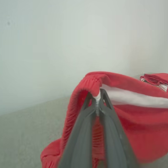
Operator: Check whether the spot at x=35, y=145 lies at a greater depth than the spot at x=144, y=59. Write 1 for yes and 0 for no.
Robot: 0
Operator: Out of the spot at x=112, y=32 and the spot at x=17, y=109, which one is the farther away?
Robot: The spot at x=112, y=32
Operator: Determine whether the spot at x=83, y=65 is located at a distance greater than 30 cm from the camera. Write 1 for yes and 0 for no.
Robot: 1
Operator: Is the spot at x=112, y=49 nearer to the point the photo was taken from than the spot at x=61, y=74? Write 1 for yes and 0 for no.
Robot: 0
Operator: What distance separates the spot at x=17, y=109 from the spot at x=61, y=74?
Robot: Approximately 25.3 cm
